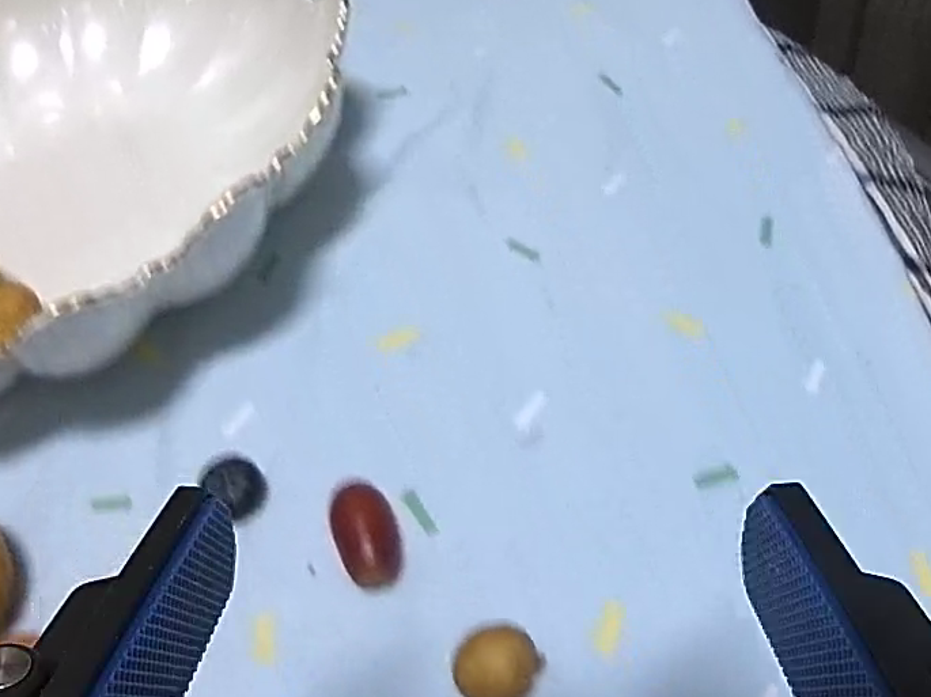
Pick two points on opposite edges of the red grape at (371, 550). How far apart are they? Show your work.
Physical size ≈ 3.2 cm
Opposite edges: (350, 481), (383, 588)
Size in pixels = √((383 − 350)² + (588 − 481)²) = 112 px
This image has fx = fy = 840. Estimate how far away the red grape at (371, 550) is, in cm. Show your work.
Distance = focal length × physical size ÷ size in pixels = 840 × 3.2 ÷ 112 = 24.0 cm
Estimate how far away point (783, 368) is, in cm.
26.7
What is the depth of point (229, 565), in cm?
11.2
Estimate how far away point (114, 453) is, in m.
0.259
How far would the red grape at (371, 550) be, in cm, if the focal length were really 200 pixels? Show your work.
Distance = focal length × physical size ÷ size in pixels = 200 × 3.2 ÷ 112 = 5.7 cm
